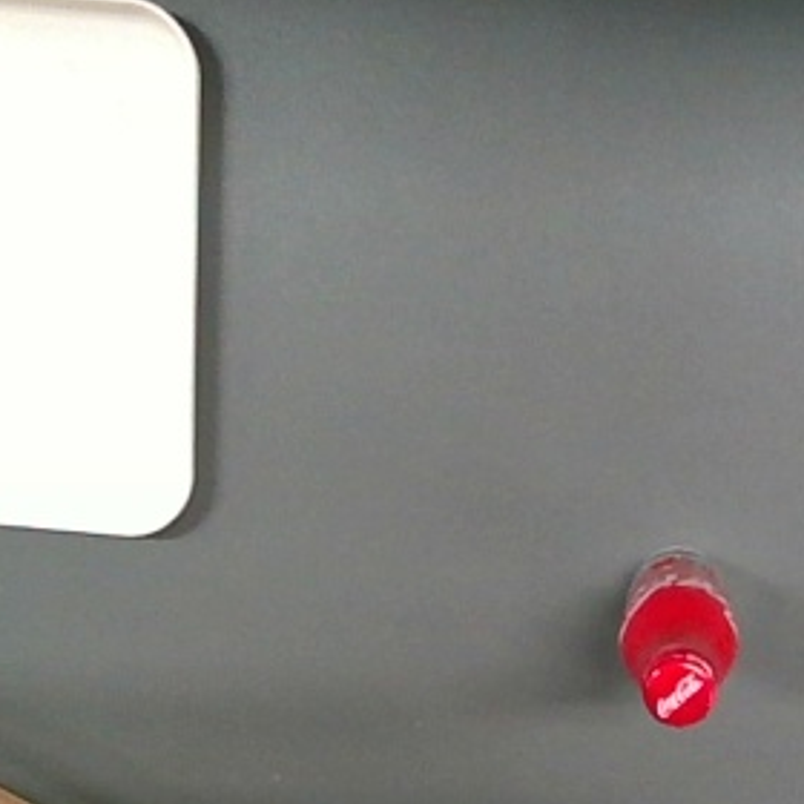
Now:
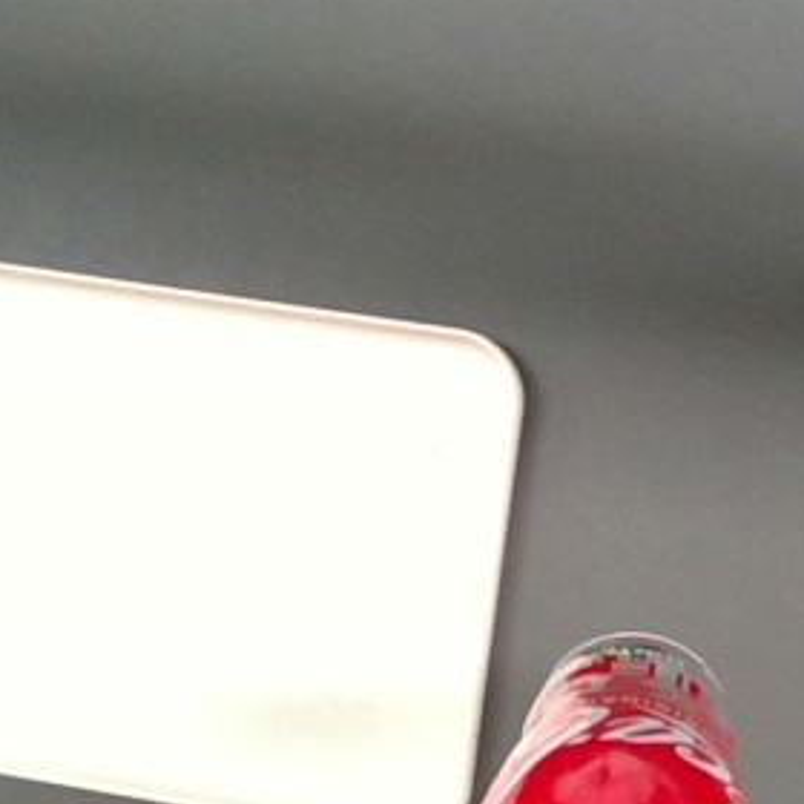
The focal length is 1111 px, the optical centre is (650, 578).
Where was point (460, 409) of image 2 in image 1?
[137, 86]
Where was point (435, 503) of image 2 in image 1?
[127, 188]
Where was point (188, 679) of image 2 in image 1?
out of view
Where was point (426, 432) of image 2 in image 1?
[110, 113]
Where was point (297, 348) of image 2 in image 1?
out of view
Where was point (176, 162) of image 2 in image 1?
out of view
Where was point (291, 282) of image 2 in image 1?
out of view
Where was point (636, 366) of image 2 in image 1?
[313, 28]
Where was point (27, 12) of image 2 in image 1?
out of view
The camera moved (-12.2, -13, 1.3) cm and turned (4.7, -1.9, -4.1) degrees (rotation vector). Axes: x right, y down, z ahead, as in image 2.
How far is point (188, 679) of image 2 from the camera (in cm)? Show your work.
Same point in image 1: out of view, so can't triangulate
Estimated depth ≈ 57.5 cm
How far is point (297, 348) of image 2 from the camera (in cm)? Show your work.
Same point in image 1: out of view, so can't triangulate
Estimated depth ≈ 55.8 cm
